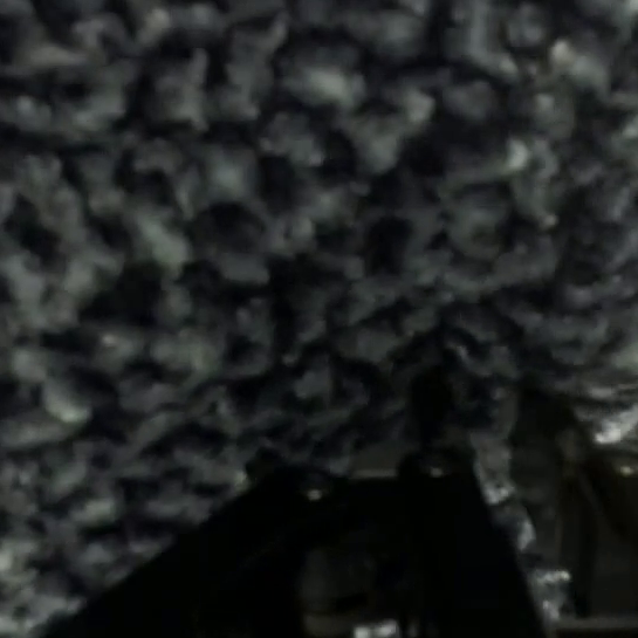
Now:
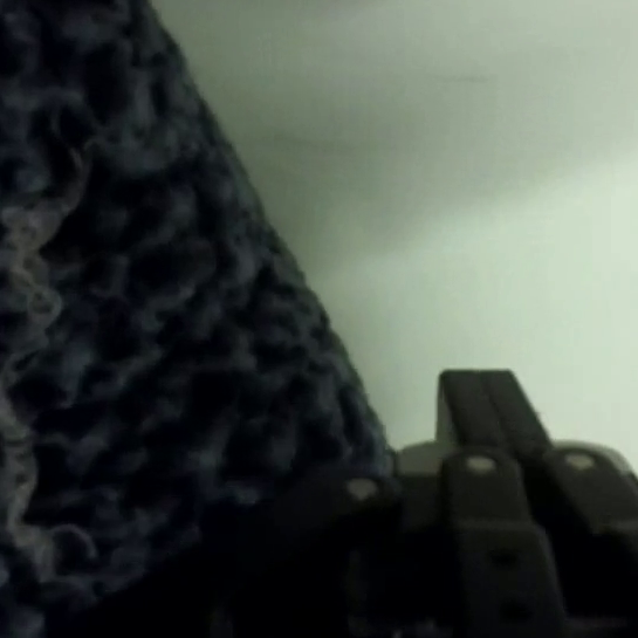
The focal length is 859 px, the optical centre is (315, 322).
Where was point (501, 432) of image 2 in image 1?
on the gripper
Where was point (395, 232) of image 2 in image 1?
hidden
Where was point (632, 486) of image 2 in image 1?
on the gripper
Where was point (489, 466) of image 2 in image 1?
on the gripper
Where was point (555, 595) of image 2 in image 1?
on the gripper
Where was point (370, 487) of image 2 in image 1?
on the gripper
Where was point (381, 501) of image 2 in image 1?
on the gripper
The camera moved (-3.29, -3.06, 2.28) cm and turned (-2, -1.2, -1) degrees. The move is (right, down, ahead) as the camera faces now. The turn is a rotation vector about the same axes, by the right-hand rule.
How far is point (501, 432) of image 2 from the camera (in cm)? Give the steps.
Match in image 1: it moves with the camera, so can't triangulate
Depth by eye ≈ 13.9 cm
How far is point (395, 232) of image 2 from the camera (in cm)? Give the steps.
Match in image 1: hidden, so can't triangulate
Depth by eye ≈ 23.0 cm
